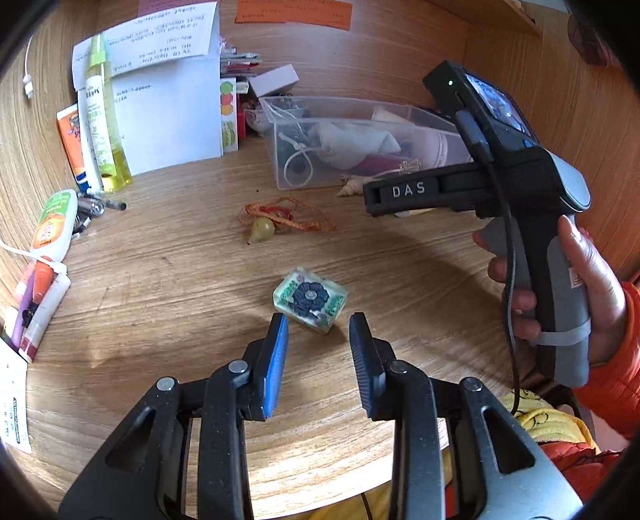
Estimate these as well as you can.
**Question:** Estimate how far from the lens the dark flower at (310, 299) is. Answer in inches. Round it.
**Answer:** 5

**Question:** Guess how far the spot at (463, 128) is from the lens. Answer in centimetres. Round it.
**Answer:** 10

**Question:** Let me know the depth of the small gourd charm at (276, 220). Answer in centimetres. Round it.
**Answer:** 17

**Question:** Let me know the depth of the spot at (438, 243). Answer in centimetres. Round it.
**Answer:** 19

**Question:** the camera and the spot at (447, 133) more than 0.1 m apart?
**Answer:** Yes

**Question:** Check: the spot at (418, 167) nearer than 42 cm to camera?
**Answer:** Yes

